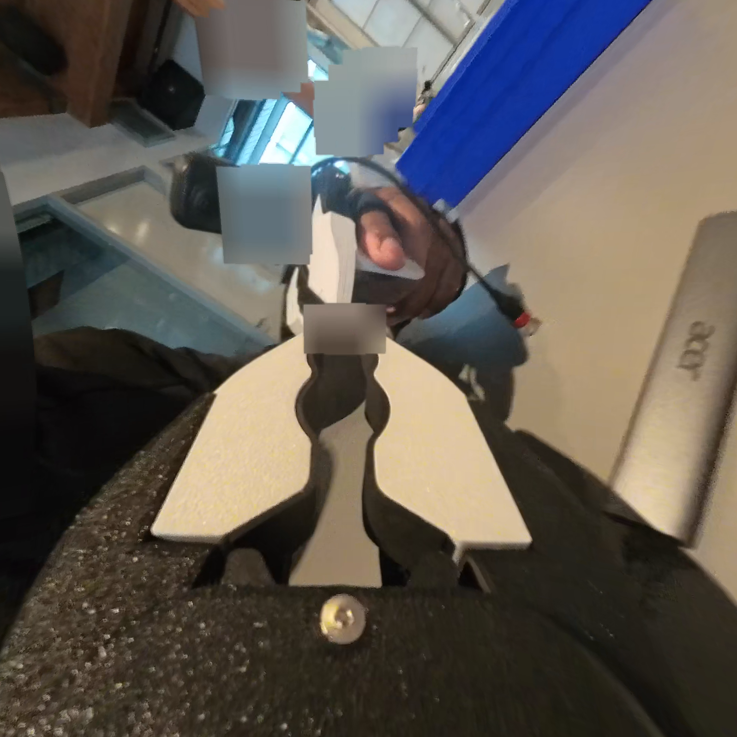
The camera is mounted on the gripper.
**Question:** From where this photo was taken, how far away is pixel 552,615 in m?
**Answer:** ~0.06 m

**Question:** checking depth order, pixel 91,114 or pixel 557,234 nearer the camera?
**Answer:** pixel 557,234

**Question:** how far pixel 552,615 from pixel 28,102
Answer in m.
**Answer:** ~3.94 m

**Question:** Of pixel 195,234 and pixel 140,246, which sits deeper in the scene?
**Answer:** pixel 195,234

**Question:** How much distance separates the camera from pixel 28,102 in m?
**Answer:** ~2.42 m

